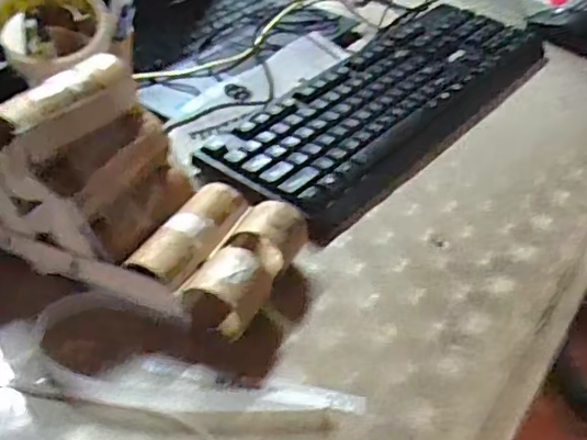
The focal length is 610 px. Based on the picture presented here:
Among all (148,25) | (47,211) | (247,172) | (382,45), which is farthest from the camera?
(148,25)

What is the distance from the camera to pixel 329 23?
769mm

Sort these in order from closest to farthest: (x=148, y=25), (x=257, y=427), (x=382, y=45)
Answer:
(x=257, y=427) → (x=382, y=45) → (x=148, y=25)

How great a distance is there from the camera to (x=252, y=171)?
492mm

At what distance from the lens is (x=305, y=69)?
0.664m

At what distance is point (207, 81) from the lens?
2.092 ft

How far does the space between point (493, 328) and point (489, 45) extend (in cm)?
42.6

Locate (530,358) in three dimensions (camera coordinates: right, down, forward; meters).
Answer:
(0.147, 0.087, 0.387)

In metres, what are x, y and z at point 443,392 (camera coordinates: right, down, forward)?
(0.087, 0.101, 0.356)

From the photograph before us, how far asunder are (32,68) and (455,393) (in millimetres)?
362

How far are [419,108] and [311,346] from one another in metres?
0.305

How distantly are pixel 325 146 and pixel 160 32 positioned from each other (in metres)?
0.381

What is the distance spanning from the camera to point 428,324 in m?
0.401

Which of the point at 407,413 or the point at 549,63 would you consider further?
the point at 549,63

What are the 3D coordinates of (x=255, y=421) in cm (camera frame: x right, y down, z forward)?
(-2.1, 11.2, 32.9)

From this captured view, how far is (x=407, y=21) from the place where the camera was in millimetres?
730

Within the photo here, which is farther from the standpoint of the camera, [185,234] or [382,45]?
[382,45]

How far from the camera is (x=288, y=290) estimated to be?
41.2cm

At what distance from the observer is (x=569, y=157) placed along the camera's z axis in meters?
0.584

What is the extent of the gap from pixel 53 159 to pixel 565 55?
24.93 inches

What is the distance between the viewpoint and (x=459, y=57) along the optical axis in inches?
27.28

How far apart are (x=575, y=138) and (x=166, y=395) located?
47.6 centimetres

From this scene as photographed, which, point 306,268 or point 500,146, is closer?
point 306,268
